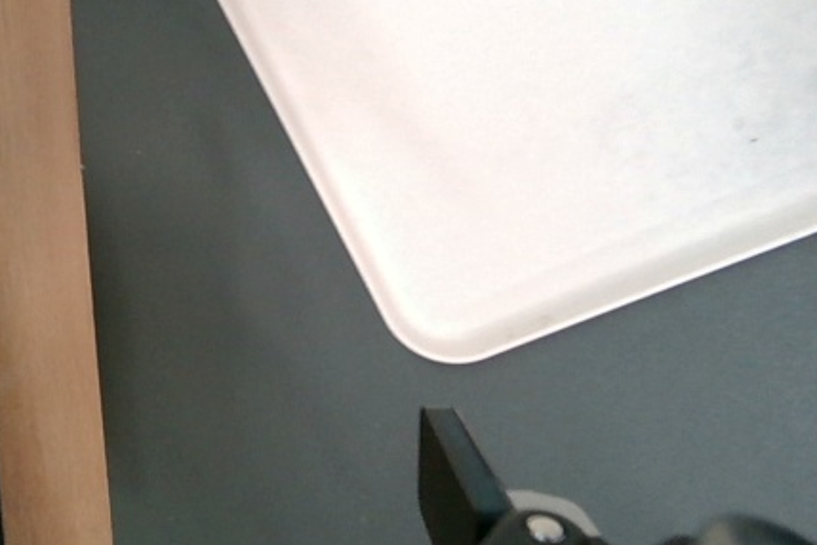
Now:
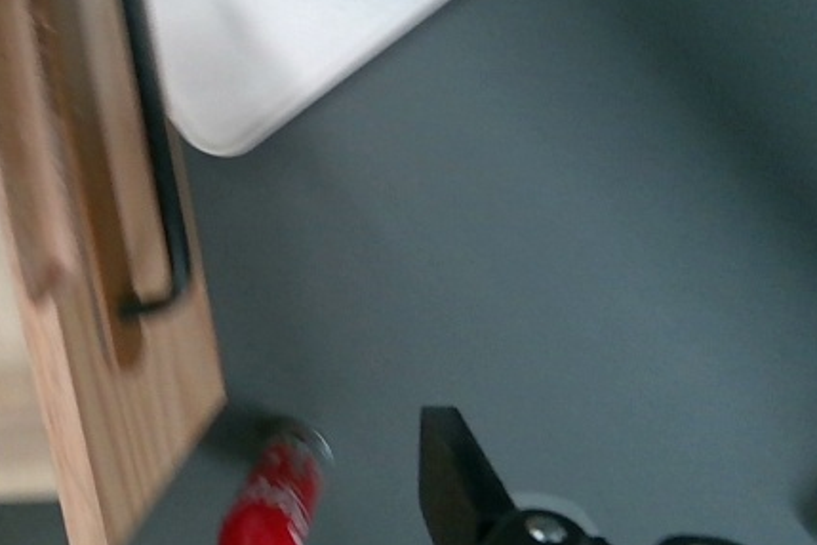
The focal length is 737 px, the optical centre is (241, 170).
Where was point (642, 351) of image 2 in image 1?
out of view
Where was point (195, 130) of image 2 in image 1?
[400, 312]
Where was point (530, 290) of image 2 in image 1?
out of view
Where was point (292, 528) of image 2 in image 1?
out of view
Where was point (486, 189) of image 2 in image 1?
out of view
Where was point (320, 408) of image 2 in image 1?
out of view
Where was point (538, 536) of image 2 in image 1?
on the gripper
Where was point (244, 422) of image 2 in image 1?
out of view
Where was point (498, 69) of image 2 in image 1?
out of view
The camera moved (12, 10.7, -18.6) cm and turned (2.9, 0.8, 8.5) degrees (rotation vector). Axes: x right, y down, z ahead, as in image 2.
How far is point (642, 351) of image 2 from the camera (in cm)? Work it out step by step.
In image 1: out of view, so can't triangulate
Estimated depth ≈ 48.8 cm
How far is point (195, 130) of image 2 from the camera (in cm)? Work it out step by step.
In image 1: (400, 312)
Lens distortion: small
Without the rotation = (400, 312) rotated by (-2.9, -0.8, -8.5) degrees = (413, 326)
Parallax in x = 413 - 195 = 218 px
Pixels from centre = 413 - 241 = 172 px
Depth = (focal length × move right - pixels from centre × move ahead) / parallax = (737 × 12 - 172 × (-18.6)) / 218 = (8844 - (-3199.2)) / 218 = 12043.2 / 218 = 55.2 cm
